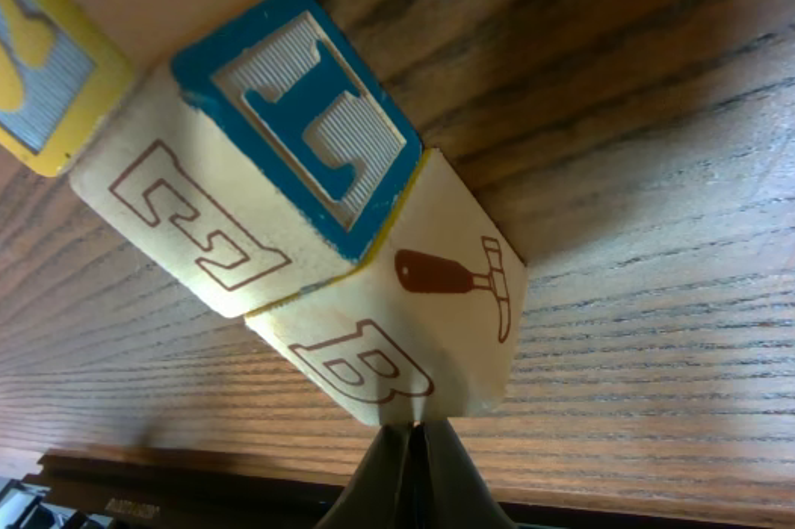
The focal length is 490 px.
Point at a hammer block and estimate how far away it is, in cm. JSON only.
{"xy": [399, 334], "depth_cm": 6.9}
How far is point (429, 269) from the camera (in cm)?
7.1
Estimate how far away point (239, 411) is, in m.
0.18
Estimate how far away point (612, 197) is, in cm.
7.7
